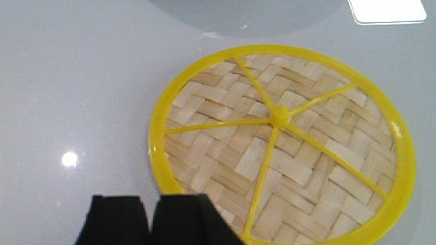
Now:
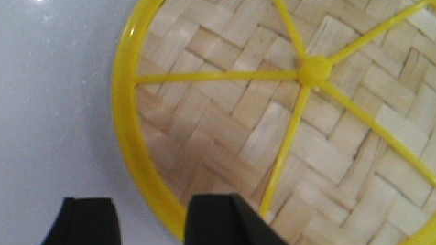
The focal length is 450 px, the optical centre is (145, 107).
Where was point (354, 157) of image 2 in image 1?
[312, 169]
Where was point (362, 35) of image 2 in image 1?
[311, 100]
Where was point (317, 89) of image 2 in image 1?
[283, 129]
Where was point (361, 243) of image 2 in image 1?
[326, 228]
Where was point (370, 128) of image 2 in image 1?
[322, 152]
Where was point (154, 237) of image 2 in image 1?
hidden
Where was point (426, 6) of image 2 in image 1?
[355, 88]
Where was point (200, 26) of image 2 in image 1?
[205, 99]
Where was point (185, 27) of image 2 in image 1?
[196, 100]
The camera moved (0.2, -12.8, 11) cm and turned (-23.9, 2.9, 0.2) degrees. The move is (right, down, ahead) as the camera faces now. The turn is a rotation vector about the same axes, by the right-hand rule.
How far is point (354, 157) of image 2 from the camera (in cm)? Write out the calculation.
In image 1: (312, 169)
Lens distortion: small
Corrected for the turn = (312, 169) rotated by (23.9, -2.9, -0.2) degrees = (291, -23)
Parallax in y = -23 - 157 = -180 px
Pixels from centre = -23 - 107 = -130 px
Depth = (focal length * move down - pixels from centre * move ahead) / parallax = (450 * (-12.8) - (-130) * 11) / (-180) = (-5760 - (-1430)) / (-180) = -4330 / (-180) = 24.1 cm
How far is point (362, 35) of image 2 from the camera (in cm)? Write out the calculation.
In image 1: (311, 100)
Lens distortion: small
Corrected for the turn = (311, 100) rotated by (23.9, -2.9, -0.2) degrees = (300, -99)
Parallax in y = -99 - 35 = -134 px
Pixels from centre = -99 - 107 = -206 px
Depth = (focal length * move down - pixels from centre * move ahead) / parallax = (450 * (-12.8) - (-206) * 11) / (-134) = (-5760 - (-2266)) / (-134) = -3494 / (-134) = 26.1 cm
